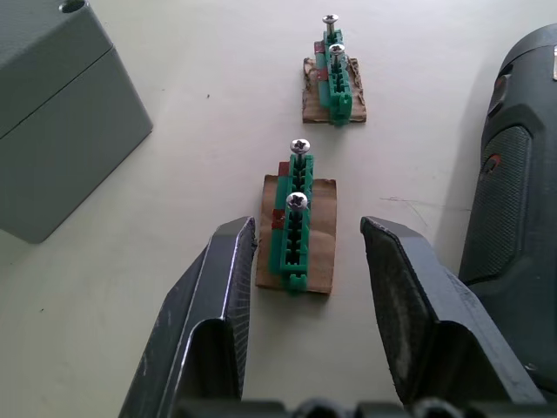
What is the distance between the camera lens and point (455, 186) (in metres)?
0.122

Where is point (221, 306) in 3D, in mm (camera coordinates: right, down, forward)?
(-10, 18, 62)

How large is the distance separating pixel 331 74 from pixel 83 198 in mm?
112

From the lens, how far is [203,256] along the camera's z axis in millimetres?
75

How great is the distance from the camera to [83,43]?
10.8cm

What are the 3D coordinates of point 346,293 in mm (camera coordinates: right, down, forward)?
(22, 27, 107)

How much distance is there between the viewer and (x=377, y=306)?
87mm

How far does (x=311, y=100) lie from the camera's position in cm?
14.8

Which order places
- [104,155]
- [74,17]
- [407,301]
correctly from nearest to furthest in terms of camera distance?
1. [407,301]
2. [74,17]
3. [104,155]

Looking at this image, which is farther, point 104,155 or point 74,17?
point 104,155

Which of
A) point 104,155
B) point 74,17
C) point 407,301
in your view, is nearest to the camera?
point 407,301

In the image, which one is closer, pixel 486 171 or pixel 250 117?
pixel 486 171

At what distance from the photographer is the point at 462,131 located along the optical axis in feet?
0.439

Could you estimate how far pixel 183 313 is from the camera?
0.203 ft

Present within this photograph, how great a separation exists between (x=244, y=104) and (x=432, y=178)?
8.5cm

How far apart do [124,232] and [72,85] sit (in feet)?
0.173

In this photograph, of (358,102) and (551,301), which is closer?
(551,301)

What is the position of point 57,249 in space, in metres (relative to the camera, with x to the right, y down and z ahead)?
(-0.082, 0.016, 0.125)

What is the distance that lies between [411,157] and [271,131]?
57 millimetres

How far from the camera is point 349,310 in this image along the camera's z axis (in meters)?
0.104

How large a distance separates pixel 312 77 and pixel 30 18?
105 millimetres

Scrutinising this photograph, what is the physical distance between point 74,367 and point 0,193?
59mm

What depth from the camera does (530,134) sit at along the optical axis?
0.326ft
